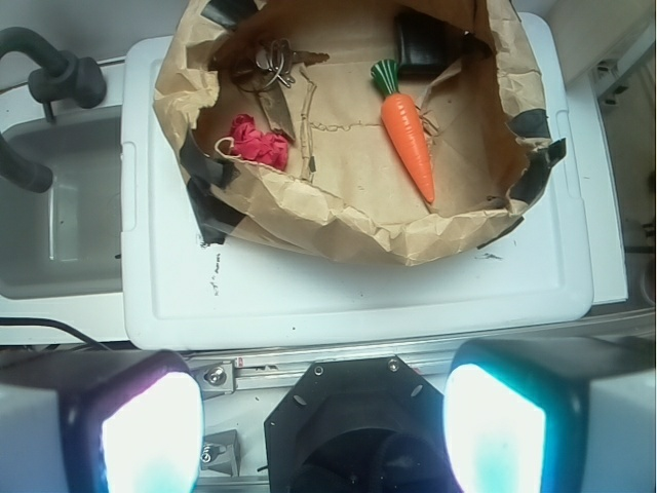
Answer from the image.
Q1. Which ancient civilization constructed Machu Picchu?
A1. The Inca civilization

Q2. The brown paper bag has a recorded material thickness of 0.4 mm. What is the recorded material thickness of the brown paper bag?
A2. The recorded material thickness of the brown paper bag is 0.4 mm.

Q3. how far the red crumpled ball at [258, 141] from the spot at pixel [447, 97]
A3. Approx. 17.2 cm.

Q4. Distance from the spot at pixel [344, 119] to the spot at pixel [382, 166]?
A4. Approx. 5.5 cm.

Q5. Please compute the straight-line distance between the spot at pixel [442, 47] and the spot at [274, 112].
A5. Approx. 15.9 cm.

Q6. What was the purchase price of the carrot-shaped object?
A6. The purchase price cannot be determined from the photograph.

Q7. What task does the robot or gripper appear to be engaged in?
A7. It appears to be preparing to pick items out of an open container.

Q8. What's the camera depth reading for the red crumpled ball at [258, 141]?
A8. Approx. 27.2 cm.

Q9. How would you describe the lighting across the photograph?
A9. The scene is generally well lit, with overexposed bright glows at the lower left and lower right.

